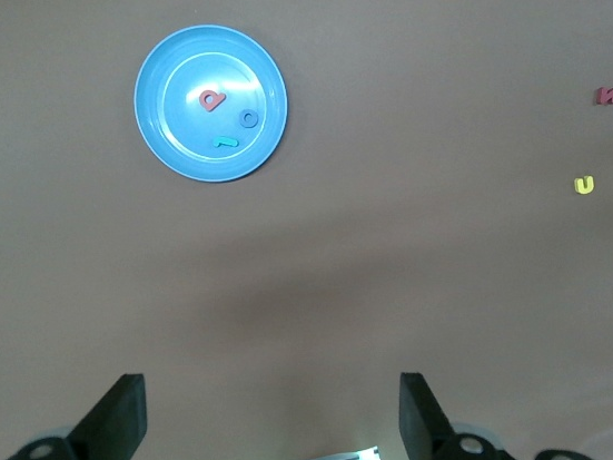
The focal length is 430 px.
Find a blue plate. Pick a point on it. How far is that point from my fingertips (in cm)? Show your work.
Where the fingertips would meet: pixel (274, 381), depth ≈ 16.4 cm
Blue plate: pixel (210, 88), depth ≈ 57.3 cm
Forward = object depth - fingertip depth = 57.3 - 16.4 = 40.9 cm
Right of the fingertips ≈ -11.1 cm
Down from the fingertips ≈ -23.5 cm
Distance = √(forward² + right² + down²) = √(40.9² + (-11.1)² + (-23.5)²) = 48.5 cm
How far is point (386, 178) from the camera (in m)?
0.61
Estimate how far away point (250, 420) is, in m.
0.68
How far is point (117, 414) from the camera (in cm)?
12.7
